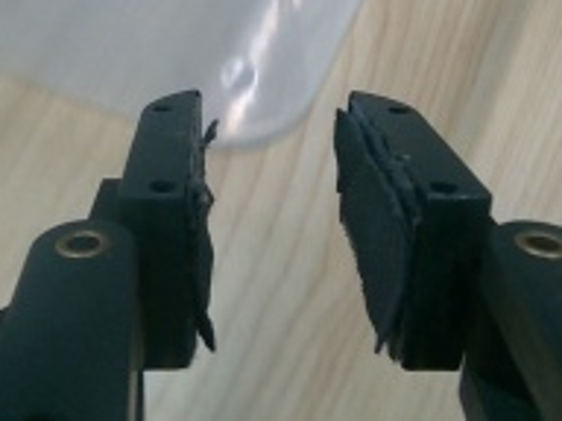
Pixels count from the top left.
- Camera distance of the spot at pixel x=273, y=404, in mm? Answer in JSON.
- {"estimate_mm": 177}
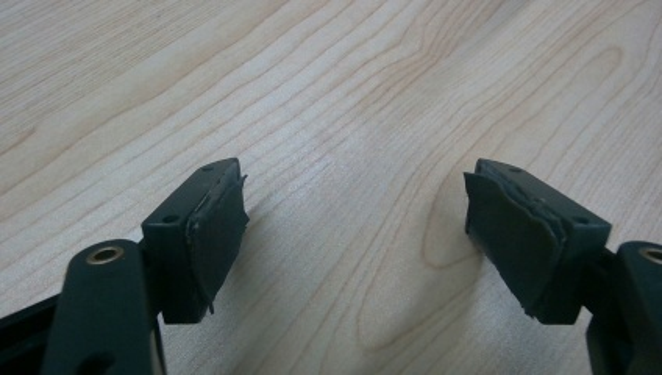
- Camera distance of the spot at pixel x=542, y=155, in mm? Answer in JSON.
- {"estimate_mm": 116}
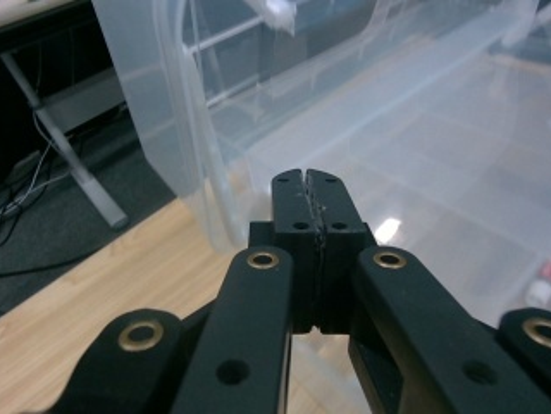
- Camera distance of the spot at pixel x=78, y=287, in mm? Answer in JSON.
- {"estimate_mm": 373}
